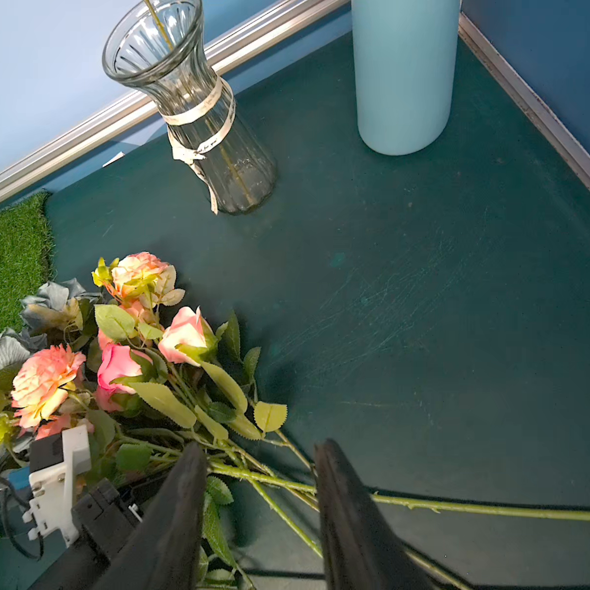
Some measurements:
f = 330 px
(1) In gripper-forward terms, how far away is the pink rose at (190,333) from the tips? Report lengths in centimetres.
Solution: ~24.2 centimetres
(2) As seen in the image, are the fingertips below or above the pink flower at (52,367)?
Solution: below
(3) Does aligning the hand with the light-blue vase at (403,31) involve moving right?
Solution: yes
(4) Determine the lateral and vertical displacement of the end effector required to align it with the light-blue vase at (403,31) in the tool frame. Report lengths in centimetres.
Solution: right: 11.6 centimetres, then up: 13.7 centimetres
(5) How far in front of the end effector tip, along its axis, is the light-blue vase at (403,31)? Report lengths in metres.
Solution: ~0.266 metres
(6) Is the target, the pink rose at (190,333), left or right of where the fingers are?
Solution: left
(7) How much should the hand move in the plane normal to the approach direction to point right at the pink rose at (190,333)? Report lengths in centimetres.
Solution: left: 7.7 centimetres, then down: 12.5 centimetres
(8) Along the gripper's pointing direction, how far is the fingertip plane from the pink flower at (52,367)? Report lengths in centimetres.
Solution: ~19.6 centimetres
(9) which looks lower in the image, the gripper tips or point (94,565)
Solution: point (94,565)
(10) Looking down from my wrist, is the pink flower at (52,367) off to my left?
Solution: yes
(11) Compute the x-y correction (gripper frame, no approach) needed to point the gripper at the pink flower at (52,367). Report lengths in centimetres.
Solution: left: 20.8 centimetres, then down: 13.3 centimetres
